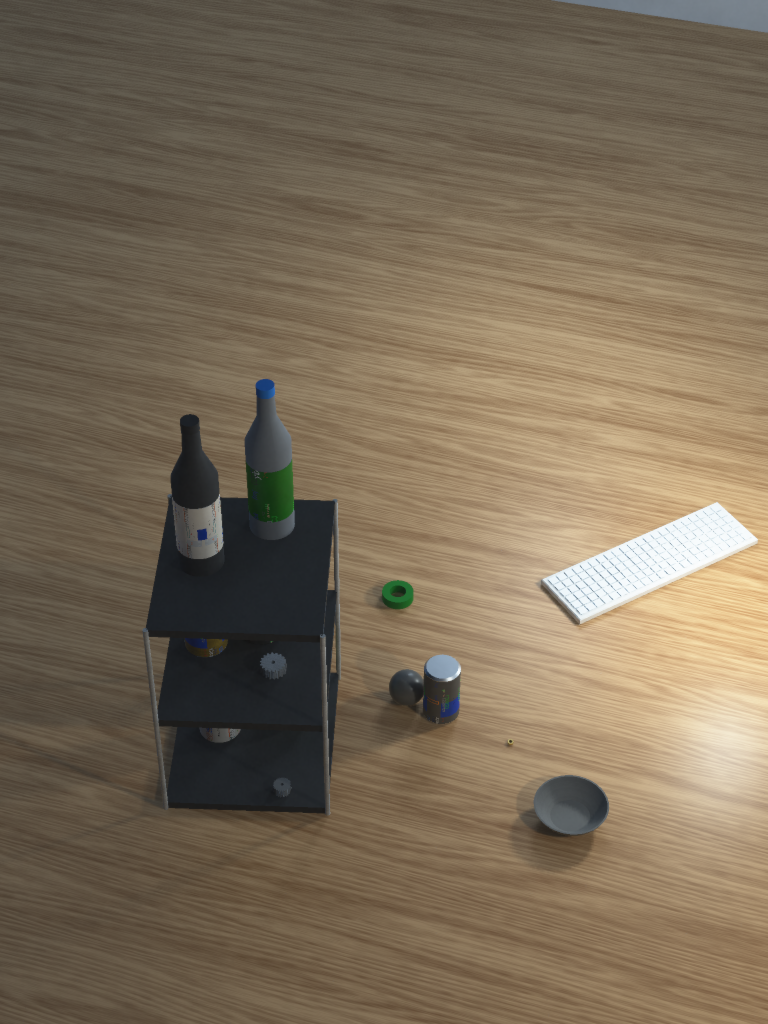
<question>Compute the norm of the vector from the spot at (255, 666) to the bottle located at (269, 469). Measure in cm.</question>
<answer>about 38 cm</answer>
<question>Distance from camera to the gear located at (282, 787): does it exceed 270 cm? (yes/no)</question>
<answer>yes</answer>
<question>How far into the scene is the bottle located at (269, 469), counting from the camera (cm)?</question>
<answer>about 316 cm</answer>
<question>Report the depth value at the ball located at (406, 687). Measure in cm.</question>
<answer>about 355 cm</answer>
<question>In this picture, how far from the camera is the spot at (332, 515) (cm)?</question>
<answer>about 331 cm</answer>
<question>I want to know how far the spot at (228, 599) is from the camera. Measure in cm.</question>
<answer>about 317 cm</answer>
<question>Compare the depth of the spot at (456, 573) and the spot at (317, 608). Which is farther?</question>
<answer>the spot at (456, 573)</answer>
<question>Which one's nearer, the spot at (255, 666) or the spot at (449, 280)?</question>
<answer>the spot at (255, 666)</answer>
